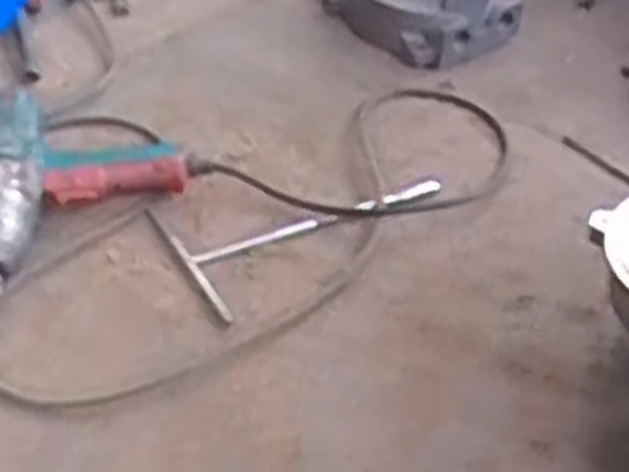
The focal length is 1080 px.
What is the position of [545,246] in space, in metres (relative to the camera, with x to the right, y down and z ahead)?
(0.231, 0.011, 1.069)

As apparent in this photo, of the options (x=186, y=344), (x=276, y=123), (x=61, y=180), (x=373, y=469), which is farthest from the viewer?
(x=276, y=123)

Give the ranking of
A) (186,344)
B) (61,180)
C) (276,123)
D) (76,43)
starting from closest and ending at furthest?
1. (186,344)
2. (61,180)
3. (276,123)
4. (76,43)

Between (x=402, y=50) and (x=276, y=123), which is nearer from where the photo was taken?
(x=276, y=123)

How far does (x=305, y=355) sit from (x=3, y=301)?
260 millimetres

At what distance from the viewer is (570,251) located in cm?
104.4

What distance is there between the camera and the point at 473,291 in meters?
0.999

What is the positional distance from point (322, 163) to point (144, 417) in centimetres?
39.4

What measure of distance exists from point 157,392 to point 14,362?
4.75 inches

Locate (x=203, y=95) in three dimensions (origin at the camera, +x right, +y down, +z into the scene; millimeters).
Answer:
(-127, -161, 1250)

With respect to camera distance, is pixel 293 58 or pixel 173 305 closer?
pixel 173 305

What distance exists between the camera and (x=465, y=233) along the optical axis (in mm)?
1071

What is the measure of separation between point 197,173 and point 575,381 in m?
0.435

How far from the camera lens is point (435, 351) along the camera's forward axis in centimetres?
94.6

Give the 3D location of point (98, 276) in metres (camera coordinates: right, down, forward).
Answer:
(-0.197, 0.037, 1.006)

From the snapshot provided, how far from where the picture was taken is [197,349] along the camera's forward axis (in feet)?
3.067

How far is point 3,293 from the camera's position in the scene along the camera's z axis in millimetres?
942

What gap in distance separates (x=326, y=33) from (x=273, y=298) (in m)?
0.497

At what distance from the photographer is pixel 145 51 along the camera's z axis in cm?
131.9

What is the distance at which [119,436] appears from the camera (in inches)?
34.17

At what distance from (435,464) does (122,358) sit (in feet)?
0.929

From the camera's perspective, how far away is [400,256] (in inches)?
40.48
